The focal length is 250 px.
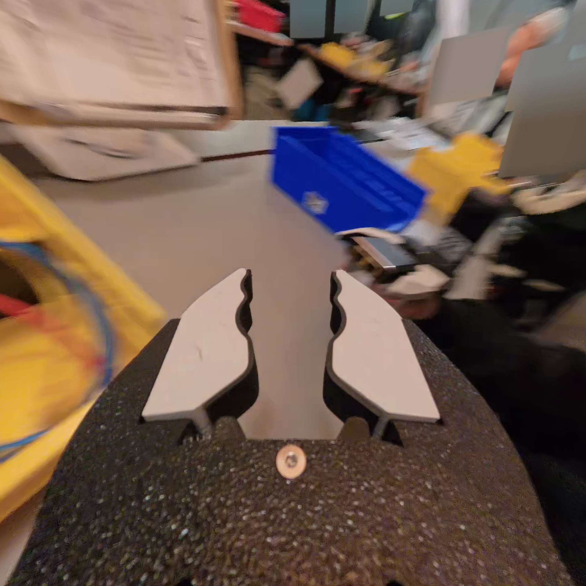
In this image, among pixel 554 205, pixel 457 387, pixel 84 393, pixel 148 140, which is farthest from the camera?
pixel 554 205

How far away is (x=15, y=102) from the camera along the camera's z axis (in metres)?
0.255

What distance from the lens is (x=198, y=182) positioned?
45.8 cm

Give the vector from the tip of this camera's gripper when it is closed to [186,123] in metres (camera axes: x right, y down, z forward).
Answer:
(-0.160, -0.244, 0.226)

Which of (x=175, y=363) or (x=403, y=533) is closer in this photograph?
(x=403, y=533)

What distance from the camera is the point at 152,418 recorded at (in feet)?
0.198

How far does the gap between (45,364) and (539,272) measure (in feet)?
4.258

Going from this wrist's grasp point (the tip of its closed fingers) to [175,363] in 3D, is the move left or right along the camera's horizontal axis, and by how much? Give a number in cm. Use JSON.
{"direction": "left", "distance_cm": 3.5}

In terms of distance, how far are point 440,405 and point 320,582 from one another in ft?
0.149

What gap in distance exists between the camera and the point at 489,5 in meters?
4.749

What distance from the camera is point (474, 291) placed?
518 mm

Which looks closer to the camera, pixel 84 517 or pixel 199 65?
pixel 84 517

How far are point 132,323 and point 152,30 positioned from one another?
1.282ft

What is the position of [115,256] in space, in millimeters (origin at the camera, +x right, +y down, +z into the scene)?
(-221, -45, 306)

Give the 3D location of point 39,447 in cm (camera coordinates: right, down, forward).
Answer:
(-15.4, 9.4, 14.9)

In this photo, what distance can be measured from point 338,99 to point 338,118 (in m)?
3.044

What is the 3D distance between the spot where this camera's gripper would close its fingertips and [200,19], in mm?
461

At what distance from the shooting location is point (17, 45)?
0.247 metres

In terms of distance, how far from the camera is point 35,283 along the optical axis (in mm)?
224

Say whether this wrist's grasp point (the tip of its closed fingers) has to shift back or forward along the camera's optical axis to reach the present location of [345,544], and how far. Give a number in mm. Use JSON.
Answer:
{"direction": "back", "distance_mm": 104}

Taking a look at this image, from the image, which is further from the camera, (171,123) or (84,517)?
(171,123)

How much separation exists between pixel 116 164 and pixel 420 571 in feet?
1.797

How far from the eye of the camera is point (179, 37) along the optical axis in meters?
0.345

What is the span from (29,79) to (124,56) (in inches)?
4.29

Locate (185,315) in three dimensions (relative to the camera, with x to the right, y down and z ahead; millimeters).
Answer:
(-41, 8, 93)

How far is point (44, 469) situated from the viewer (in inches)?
5.93

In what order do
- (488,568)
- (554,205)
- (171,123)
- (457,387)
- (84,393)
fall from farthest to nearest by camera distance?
(554,205) → (171,123) → (84,393) → (457,387) → (488,568)
